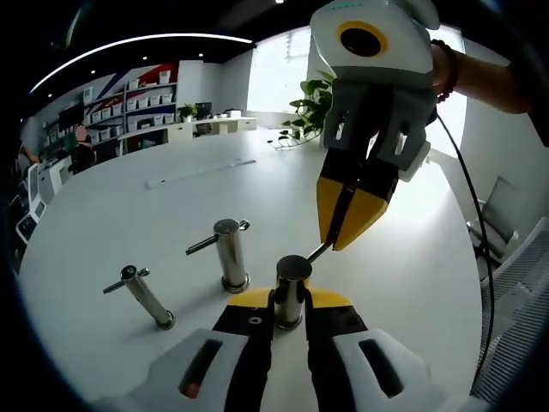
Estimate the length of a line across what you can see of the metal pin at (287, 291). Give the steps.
True size ≈ 1.7 cm
Edges: (275, 291), (304, 293)
Apparent size = √((304 − 275)² + (293 − 291)²) = 29 px
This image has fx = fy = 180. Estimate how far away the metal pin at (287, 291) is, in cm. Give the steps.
Distance from the camera = focal length × true size ÷ apparent size = 180 × 1.7 ÷ 29 = 10.6 cm
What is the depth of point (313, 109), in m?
0.643
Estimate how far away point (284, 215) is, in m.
0.261
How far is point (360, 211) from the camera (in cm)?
10.5
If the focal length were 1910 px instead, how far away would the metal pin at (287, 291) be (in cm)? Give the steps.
Distance from the camera = focal length × true size ÷ apparent size = 1910 × 1.7 ÷ 29 = 112.0 cm
